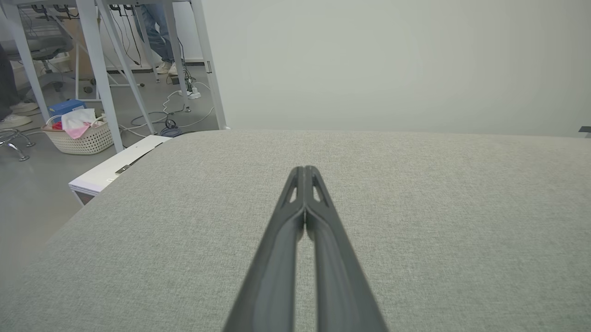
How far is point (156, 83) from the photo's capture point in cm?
231.0

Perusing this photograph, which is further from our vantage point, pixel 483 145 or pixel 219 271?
pixel 483 145

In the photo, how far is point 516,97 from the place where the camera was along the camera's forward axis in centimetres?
61.2

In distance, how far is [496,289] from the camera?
0.631 ft

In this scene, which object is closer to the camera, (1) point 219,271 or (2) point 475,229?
(1) point 219,271

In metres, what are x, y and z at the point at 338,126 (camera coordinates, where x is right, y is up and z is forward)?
(0.140, 0.105, 0.727)

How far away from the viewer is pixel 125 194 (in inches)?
12.91

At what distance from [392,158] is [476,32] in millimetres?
466

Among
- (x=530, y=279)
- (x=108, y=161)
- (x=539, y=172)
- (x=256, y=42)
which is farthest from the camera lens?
(x=108, y=161)

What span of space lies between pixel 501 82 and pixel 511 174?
1.443 feet

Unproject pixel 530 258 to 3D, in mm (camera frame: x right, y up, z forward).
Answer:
(236, -101, 211)

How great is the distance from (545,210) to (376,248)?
22.6 cm

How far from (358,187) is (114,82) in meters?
2.92

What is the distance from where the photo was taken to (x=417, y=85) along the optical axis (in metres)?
0.63

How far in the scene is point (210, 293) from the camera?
0.665 ft

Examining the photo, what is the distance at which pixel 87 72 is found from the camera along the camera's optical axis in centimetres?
200.3

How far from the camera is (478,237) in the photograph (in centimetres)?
23.4

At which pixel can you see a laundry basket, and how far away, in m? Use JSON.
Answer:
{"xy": [81, 134], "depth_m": 1.060}
